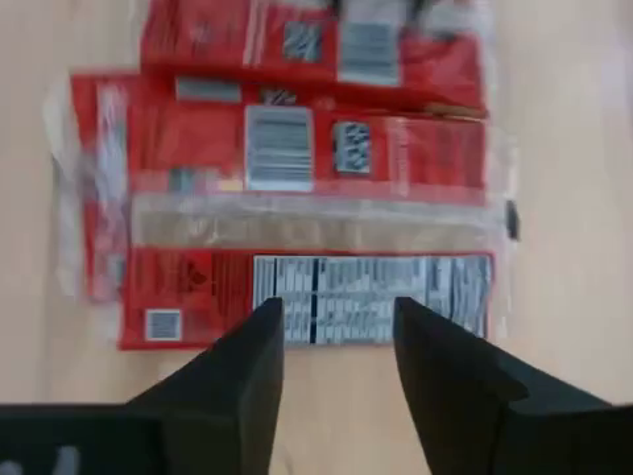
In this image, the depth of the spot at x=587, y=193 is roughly 0.222m.
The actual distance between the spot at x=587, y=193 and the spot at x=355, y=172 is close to 0.131m.
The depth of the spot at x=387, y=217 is 0.180m.
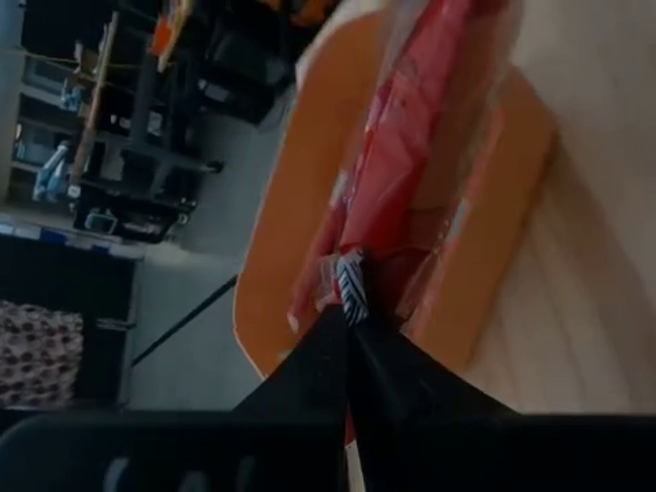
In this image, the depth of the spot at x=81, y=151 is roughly 3.195m.
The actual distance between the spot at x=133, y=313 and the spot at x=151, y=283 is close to 0.378m.
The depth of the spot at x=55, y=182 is 3.391m.
